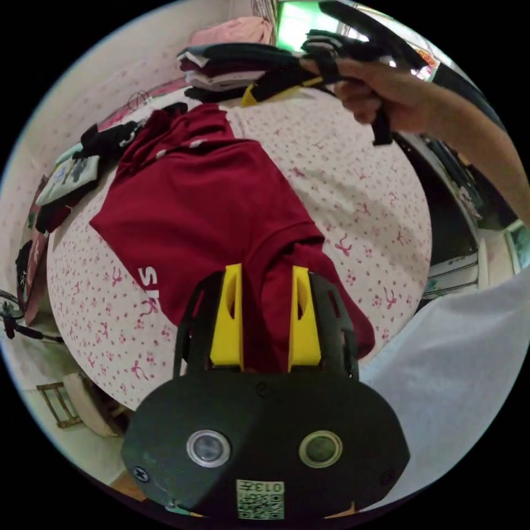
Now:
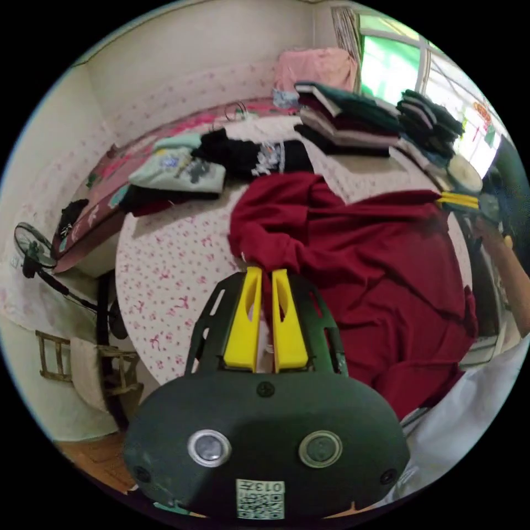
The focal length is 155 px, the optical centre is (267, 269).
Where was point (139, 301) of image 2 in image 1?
[59, 303]
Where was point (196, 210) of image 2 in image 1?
[85, 203]
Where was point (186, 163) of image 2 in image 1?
[71, 167]
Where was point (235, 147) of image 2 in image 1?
[111, 133]
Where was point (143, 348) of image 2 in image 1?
[68, 344]
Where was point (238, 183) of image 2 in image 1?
[114, 163]
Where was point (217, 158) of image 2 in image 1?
[93, 151]
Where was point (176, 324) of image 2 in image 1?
[76, 311]
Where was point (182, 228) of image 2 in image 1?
[76, 225]
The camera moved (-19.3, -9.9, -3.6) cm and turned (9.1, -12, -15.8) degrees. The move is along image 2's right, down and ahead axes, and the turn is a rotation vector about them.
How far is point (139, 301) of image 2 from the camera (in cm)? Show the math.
Match in image 1: (59, 303)
Lens distortion: too large to triangulate
Estimated depth: about 29.3 cm
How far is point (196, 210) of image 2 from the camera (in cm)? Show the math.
Match in image 1: (85, 203)
Lens distortion: too large to triangulate
Estimated depth: about 38.4 cm
